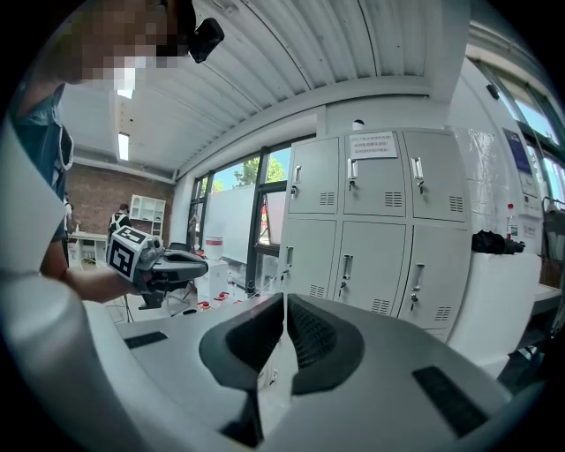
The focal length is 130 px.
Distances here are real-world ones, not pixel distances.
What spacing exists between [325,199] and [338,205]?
0.07 metres

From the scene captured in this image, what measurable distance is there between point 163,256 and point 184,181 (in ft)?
15.26

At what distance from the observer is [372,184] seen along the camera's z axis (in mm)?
522

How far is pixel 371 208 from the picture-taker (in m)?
0.52

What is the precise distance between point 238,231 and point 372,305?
217.4cm

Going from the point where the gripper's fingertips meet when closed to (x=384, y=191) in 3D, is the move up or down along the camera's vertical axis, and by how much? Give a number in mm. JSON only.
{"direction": "up", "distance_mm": 206}

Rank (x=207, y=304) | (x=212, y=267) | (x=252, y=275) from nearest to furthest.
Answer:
(x=207, y=304), (x=212, y=267), (x=252, y=275)

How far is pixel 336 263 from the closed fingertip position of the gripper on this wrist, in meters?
0.54

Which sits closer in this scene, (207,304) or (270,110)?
(207,304)

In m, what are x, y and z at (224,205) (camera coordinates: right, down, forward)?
(-1.239, -0.438, 2.619)

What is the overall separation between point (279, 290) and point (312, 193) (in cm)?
56.9

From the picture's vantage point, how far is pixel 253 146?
6.664 ft

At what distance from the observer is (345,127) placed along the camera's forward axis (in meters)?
1.07

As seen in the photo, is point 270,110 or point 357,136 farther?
point 270,110

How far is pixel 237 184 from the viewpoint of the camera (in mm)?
2484

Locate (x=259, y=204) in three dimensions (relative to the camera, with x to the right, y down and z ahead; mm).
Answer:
(-382, -333, 1985)

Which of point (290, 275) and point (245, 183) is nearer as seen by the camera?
point (290, 275)

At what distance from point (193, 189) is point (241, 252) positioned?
10.000 feet

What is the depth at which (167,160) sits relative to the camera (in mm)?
2986

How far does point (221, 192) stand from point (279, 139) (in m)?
1.72

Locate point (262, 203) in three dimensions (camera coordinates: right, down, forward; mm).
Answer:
(-334, -353, 2027)

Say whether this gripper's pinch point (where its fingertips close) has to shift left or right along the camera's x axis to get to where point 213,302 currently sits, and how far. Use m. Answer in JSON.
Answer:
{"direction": "left", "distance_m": 0.866}

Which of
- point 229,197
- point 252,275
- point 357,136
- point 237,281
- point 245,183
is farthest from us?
point 229,197

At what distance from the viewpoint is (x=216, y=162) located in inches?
104.86

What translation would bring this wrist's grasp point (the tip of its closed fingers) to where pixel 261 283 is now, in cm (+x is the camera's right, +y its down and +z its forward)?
(-34.4, 84.5, 186.3)

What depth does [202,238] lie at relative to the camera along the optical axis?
3053 millimetres

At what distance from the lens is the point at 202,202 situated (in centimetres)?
317.9
